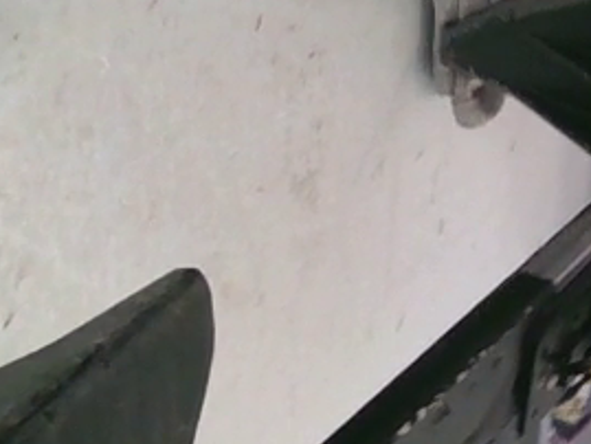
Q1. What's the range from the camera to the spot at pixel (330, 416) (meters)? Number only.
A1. 0.338

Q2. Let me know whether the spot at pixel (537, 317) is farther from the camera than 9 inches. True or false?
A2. true

